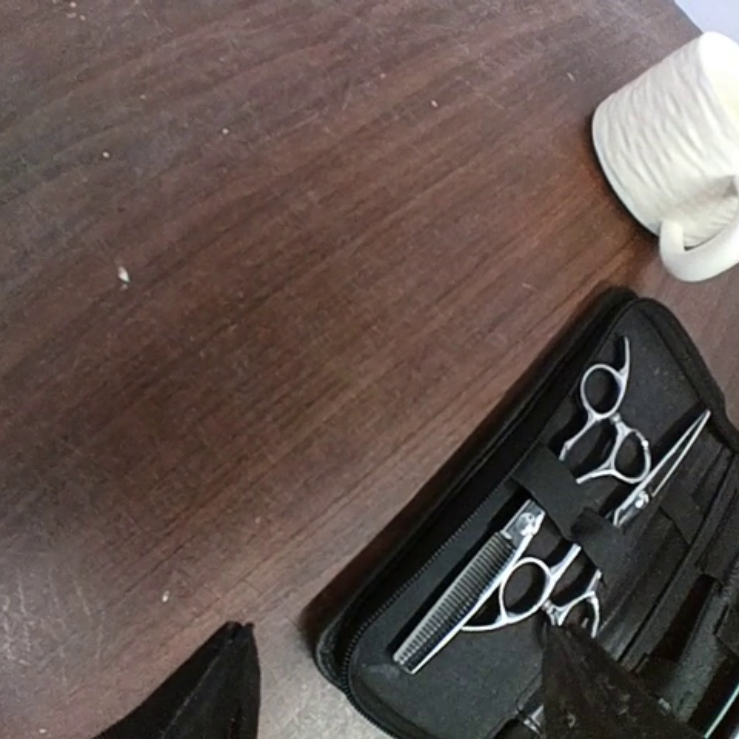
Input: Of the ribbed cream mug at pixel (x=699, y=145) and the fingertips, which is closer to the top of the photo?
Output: The ribbed cream mug at pixel (x=699, y=145) is closer to the top edge than the fingertips.
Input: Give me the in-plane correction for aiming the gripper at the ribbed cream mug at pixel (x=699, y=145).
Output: The planar move that aligns the end effector with the ribbed cream mug at pixel (x=699, y=145) is 137mm to the right and 108mm up.
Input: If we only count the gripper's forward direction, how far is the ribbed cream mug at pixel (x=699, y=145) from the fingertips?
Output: The along-axis distance from the fingertips to the ribbed cream mug at pixel (x=699, y=145) works out to 160mm.
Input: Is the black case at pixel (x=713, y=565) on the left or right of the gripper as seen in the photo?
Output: For alignment with the black case at pixel (x=713, y=565), the direction of travel is right.
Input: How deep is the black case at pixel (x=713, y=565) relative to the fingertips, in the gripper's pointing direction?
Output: Moving straight along its axis, the tool tip reaches the level of the black case at pixel (x=713, y=565) after 100mm.
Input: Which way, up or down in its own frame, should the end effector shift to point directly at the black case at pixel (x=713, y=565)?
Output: To aim directly at the black case at pixel (x=713, y=565), the end effector must shift, in its own frame, down.
